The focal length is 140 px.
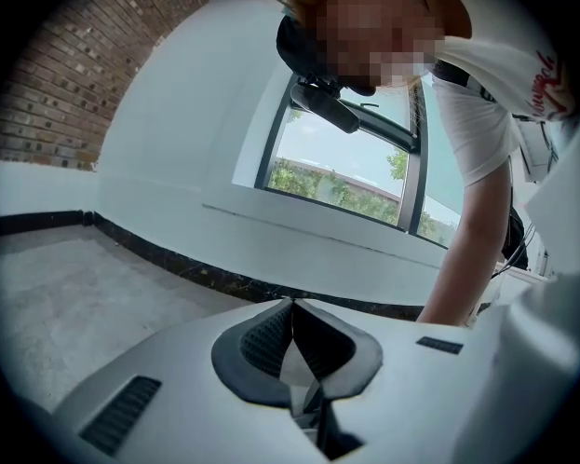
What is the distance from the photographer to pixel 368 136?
0.71 m

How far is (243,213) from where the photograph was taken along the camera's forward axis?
0.43 m

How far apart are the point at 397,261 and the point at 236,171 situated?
634mm

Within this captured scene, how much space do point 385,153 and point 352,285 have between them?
33.56 inches

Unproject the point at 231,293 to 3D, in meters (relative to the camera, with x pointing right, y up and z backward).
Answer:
(-0.211, -0.223, -0.461)

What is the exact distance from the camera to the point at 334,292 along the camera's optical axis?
1.461ft

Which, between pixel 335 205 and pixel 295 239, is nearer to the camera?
pixel 295 239

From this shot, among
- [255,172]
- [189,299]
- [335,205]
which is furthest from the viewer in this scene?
[335,205]

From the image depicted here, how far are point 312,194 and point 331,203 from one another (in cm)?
12.7

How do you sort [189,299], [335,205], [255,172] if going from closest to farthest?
[189,299] → [255,172] → [335,205]

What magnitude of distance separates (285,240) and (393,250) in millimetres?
371

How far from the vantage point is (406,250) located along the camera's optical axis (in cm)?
41.2

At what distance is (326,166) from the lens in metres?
0.77

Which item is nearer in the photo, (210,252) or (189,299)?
(189,299)

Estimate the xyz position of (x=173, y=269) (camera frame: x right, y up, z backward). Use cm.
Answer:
(-46.7, -15.2, -46.3)

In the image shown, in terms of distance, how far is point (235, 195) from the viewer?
0.42m

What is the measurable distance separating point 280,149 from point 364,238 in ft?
2.23

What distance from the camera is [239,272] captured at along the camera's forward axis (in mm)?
455

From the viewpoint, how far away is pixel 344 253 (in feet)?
1.40

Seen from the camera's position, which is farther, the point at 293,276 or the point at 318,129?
the point at 318,129

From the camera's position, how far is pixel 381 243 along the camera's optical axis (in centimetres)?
41.4

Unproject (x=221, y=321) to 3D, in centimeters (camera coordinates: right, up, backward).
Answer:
(-3.8, -5.0, -6.6)

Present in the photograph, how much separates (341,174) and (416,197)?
49.6 centimetres
